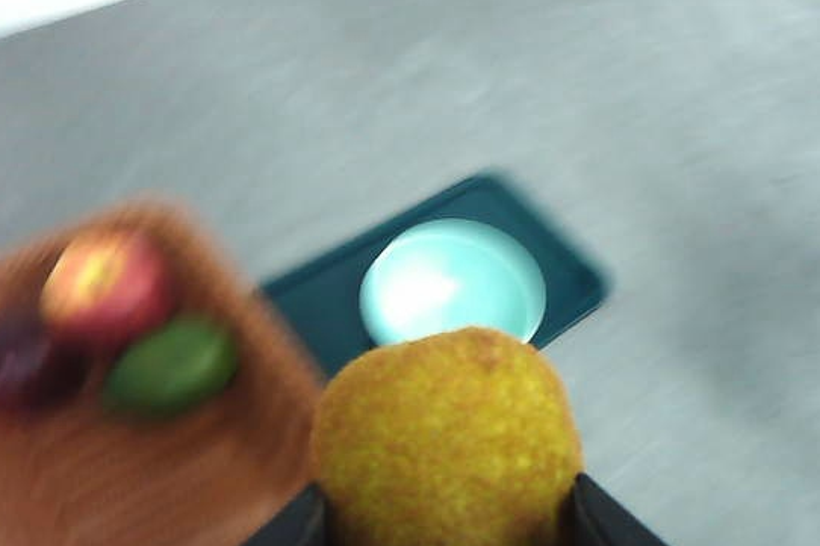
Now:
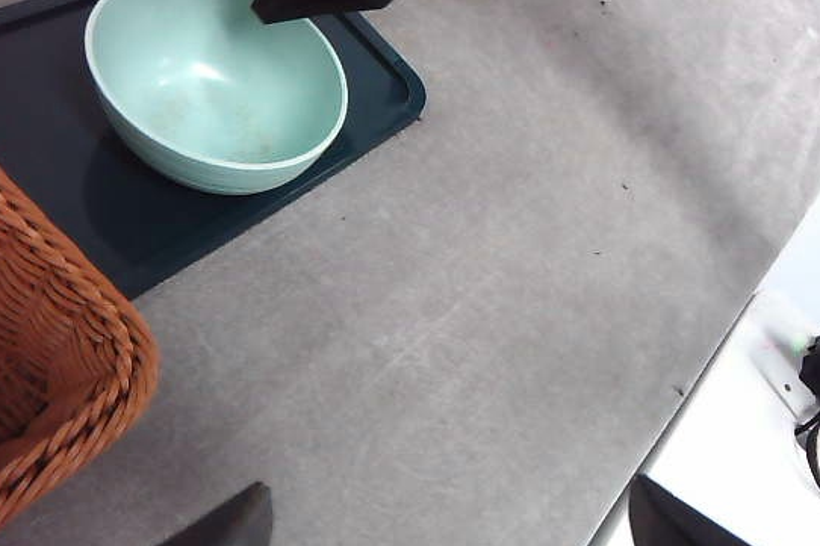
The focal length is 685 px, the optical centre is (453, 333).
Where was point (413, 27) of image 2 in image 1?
[602, 230]
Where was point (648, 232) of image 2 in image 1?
out of view
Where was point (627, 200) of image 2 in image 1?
[799, 369]
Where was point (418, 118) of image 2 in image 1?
[600, 307]
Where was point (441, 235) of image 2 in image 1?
[613, 405]
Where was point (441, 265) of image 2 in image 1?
[612, 432]
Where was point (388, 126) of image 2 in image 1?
[574, 316]
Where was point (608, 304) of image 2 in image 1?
[773, 470]
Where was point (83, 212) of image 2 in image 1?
hidden
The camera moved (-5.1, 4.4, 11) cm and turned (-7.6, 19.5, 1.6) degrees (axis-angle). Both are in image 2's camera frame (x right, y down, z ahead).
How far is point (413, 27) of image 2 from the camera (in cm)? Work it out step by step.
In image 1: (602, 230)
Lens distortion: small
Without the rotation = (602, 230) rotated by (7.6, -19.5, -1.6) degrees = (362, 135)
Shift in y = 135 - 27 = 108 px
Pixels from centre = 135 - 333 = -198 px
Depth = (focal length * move down - pixels from centre * move ahead) / shift = (685 * 4.4 - (-198) * 11) / 108 = (3014 - (-2178)) / 108 = 5192 / 108 = 48.1 cm
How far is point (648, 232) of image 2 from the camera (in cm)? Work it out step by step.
In image 1: out of view, so can't triangulate
Depth by eye ~ 50.4 cm
